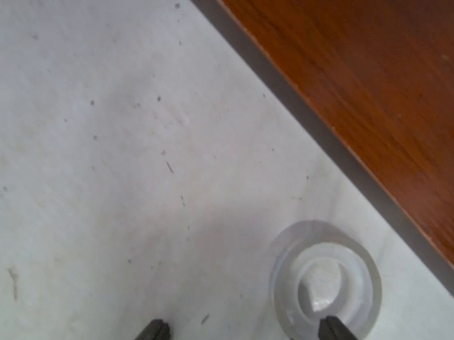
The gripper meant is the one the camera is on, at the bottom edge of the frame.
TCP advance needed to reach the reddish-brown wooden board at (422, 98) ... 0.04 m
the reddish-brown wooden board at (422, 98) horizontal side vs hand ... Right
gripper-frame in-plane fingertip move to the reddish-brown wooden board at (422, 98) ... 0.07 m to the right, then 0.08 m up
